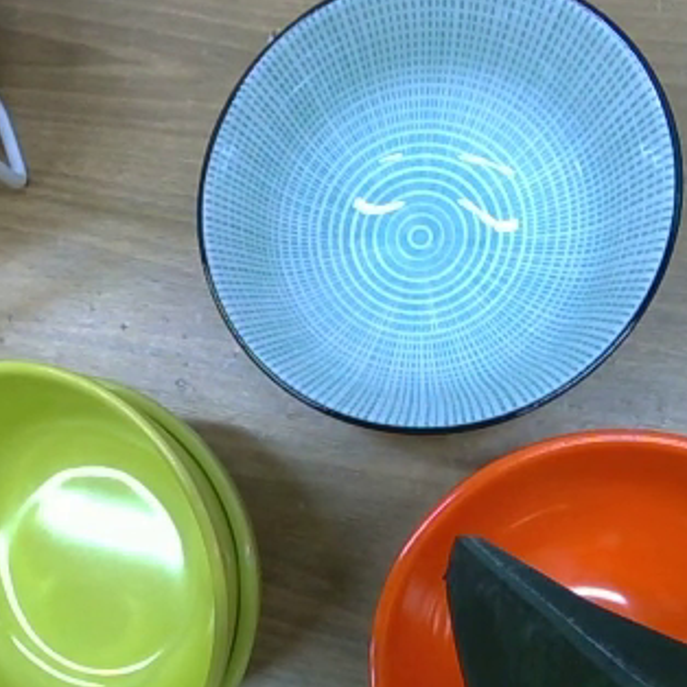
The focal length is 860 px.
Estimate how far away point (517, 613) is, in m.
0.112
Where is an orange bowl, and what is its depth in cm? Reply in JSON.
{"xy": [672, 530], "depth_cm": 21.3}
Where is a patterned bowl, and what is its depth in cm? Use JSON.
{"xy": [438, 195], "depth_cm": 24.5}
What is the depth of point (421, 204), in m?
0.246
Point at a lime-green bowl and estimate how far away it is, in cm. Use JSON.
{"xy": [99, 622], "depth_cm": 24.6}
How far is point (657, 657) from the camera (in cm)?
9.0
